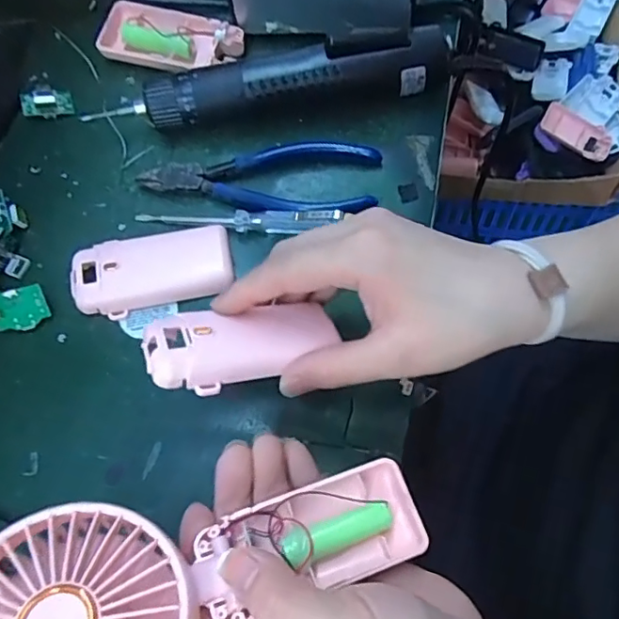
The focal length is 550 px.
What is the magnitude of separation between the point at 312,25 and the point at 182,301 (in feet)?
0.711

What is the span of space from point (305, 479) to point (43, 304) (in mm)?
199

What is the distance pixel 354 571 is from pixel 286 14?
0.361m

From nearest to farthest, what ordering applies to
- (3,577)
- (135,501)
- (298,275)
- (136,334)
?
(3,577) < (298,275) < (135,501) < (136,334)

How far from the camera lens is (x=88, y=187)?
15.20 inches

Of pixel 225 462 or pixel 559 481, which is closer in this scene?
pixel 225 462

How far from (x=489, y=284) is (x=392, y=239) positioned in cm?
5.0

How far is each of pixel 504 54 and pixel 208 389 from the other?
27.83 inches

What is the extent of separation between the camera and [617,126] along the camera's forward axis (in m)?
0.713

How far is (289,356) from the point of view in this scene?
0.275m

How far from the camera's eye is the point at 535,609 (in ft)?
1.001

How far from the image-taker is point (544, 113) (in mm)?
726

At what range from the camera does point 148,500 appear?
31.1 cm

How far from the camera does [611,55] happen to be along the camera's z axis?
0.774 m

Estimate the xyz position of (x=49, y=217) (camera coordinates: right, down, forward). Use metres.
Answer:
(-0.162, -0.055, 0.378)

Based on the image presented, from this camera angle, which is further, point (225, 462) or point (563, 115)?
point (563, 115)

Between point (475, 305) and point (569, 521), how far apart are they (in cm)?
18.4

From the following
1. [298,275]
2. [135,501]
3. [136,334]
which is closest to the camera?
[298,275]

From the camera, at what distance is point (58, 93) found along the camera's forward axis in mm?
412

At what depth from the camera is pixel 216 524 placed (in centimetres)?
23.5

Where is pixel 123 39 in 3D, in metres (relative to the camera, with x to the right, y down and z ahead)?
(-0.124, -0.182, 0.416)

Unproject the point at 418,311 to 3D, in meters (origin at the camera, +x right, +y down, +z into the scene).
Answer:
(0.049, 0.002, 0.245)
